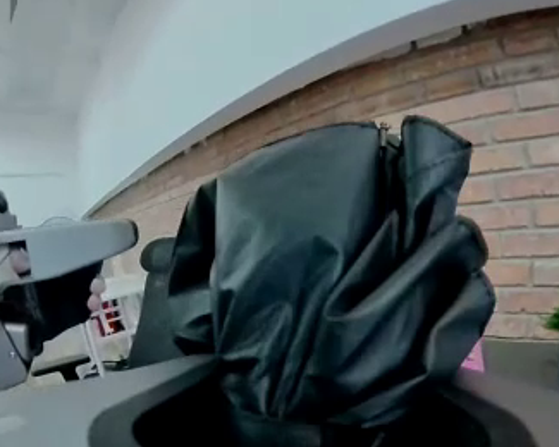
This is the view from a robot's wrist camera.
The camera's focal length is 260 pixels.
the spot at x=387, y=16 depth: 14.9 in
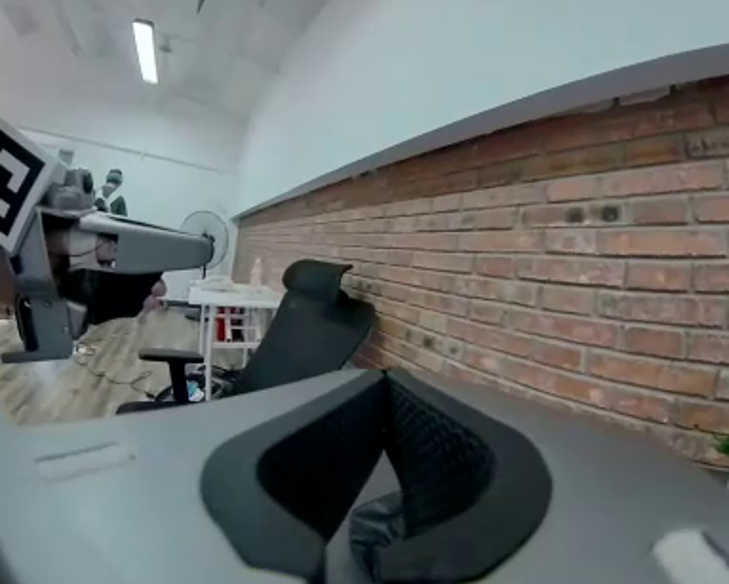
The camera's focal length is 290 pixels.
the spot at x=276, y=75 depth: 94.0 in
